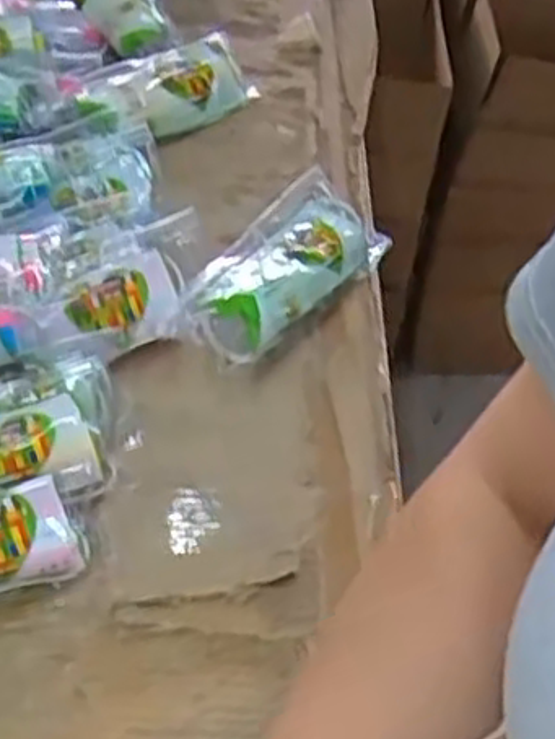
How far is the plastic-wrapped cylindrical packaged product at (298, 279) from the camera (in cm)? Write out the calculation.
Edge pixels: (207, 346), (353, 207)
Real span ≈ 15.4 cm
Span in the image = sqrt((353 - 207)^2 + (346 - 207)^2) = 202 px
Focal length ≈ 1040 px
Distance = focal length * real span / span in the image = 1040 * 15.4 / 202 = 79.3 cm
